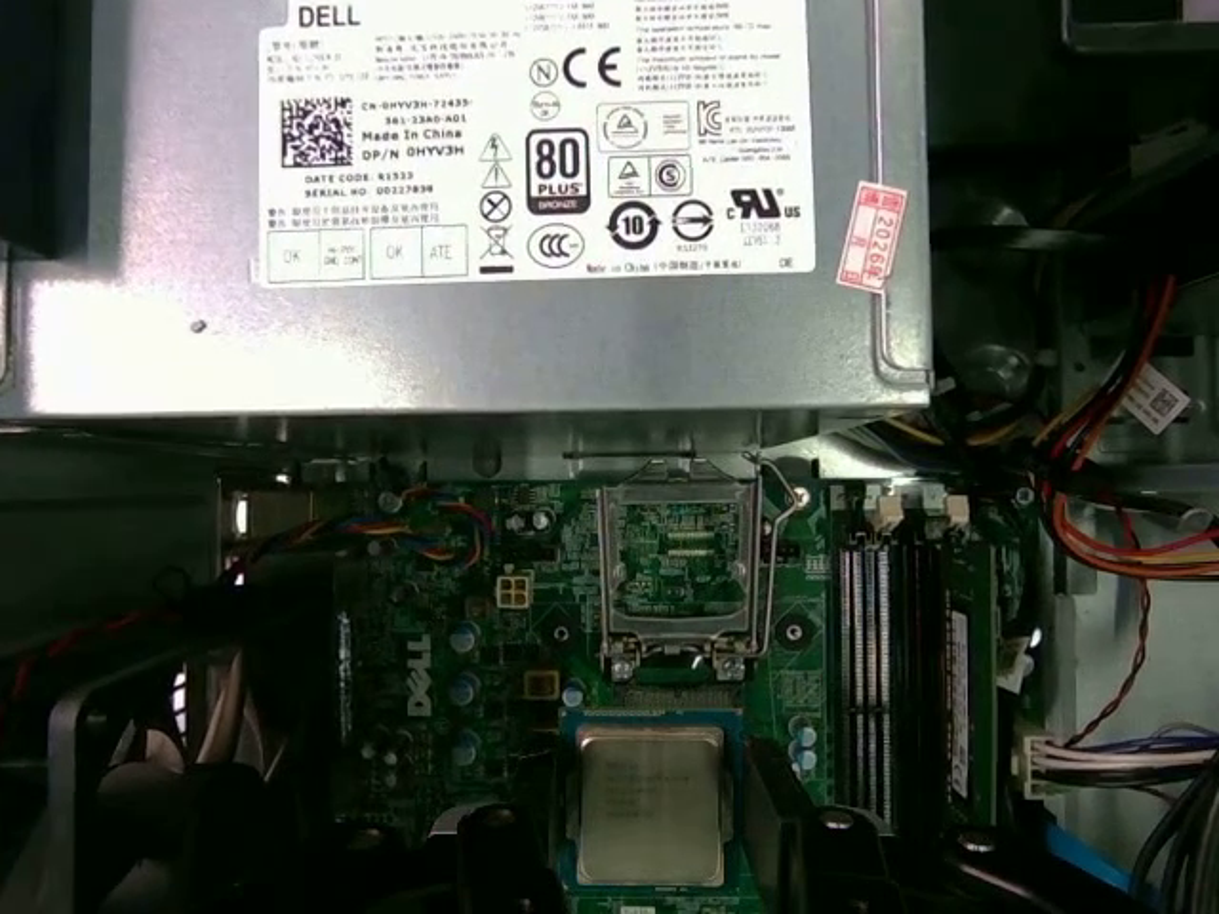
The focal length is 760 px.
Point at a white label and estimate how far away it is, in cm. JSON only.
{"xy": [515, 162], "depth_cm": 10.5}
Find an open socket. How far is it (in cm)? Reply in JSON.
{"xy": [677, 560], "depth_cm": 24.4}
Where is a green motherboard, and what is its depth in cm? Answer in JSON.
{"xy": [448, 650], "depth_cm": 24.4}
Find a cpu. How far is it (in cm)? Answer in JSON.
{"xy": [652, 806], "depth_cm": 15.1}
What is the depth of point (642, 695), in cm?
24.0
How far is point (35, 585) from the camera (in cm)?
12.6
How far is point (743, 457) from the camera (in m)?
0.243
